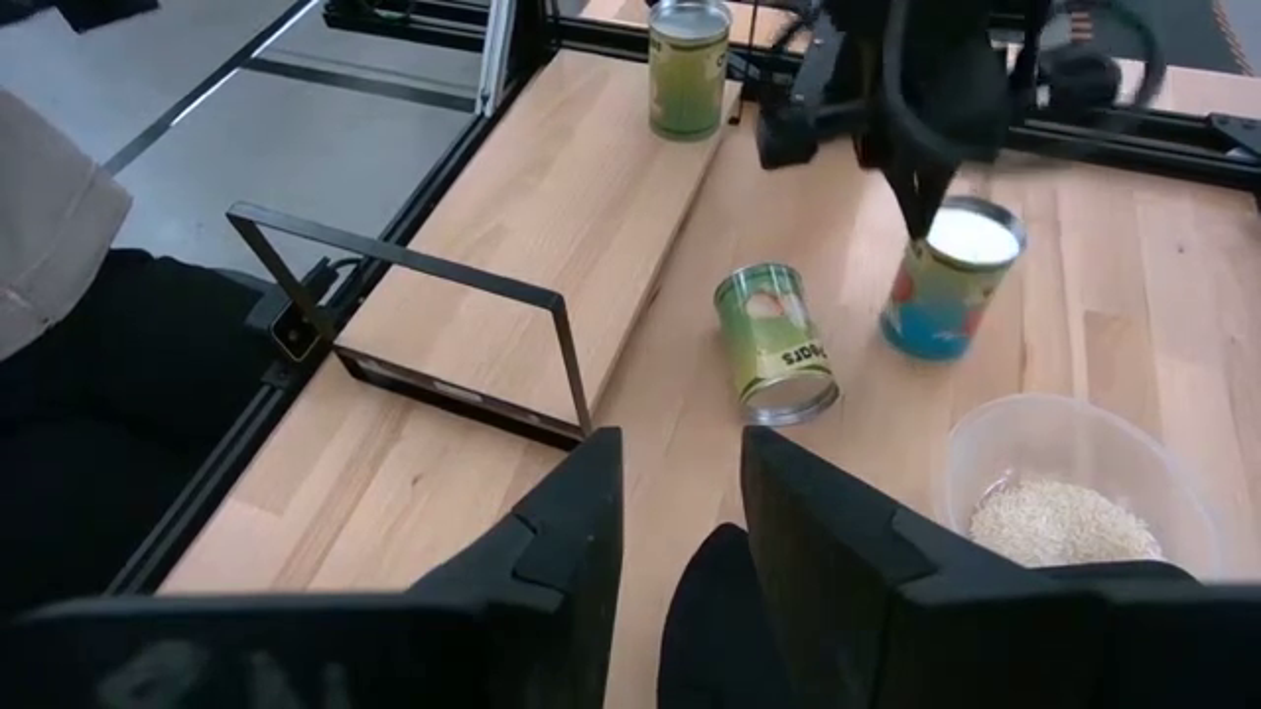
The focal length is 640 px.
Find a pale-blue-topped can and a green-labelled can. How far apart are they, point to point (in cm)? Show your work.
Pale-blue-topped can: at (956, 262), depth ≈ 40.4 cm
Green-labelled can: at (785, 385), depth ≈ 42.4 cm
Gap in the image plane ≈ 13.1 cm
Depth gap = 42.4 - 40.4 = 2.0 cm
Distance = √(gap in the image plane² + depth gap²) = √(13.1² + 2.0²) = 13.3 cm
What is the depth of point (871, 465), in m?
0.442
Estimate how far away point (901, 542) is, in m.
0.066
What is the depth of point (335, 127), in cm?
196.6
